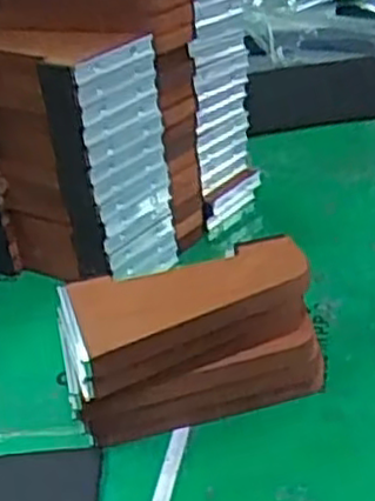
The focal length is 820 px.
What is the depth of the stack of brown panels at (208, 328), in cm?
51.4
